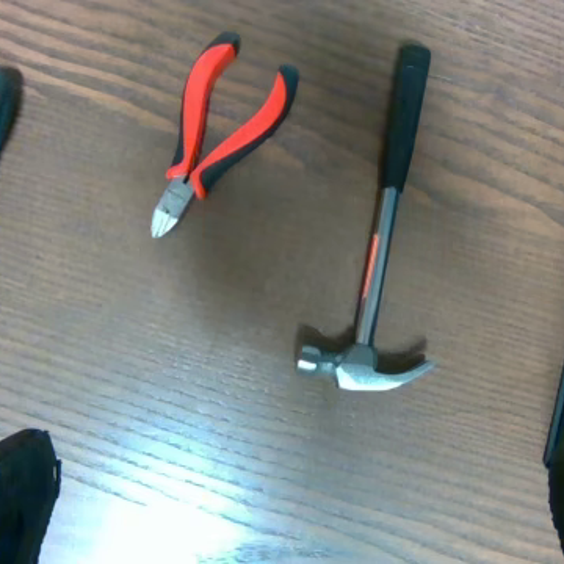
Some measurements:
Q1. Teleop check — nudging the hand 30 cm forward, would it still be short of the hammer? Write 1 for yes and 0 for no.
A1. 0

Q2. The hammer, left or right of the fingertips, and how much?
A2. right 2.2 cm

